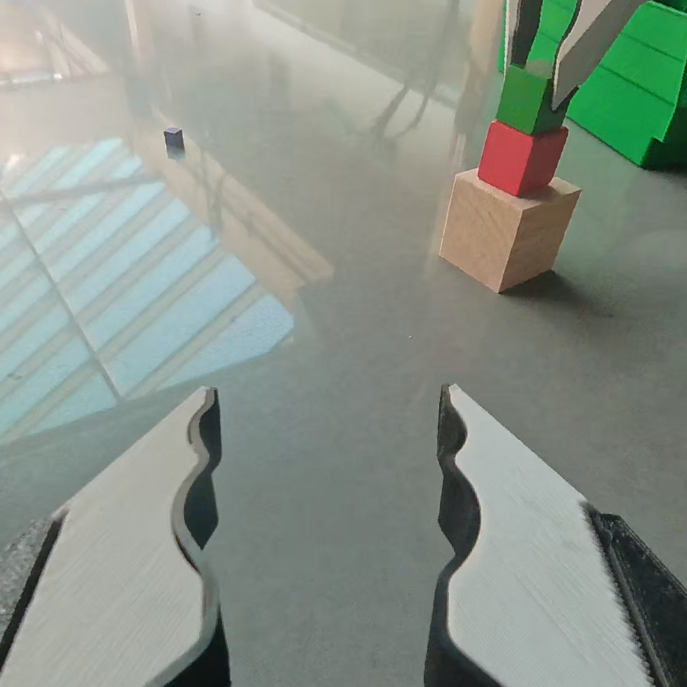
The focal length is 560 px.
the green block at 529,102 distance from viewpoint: 30.6 centimetres
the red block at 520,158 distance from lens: 31.7 centimetres
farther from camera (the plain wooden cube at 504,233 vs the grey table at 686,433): The plain wooden cube
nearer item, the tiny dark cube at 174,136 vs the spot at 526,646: The spot at 526,646
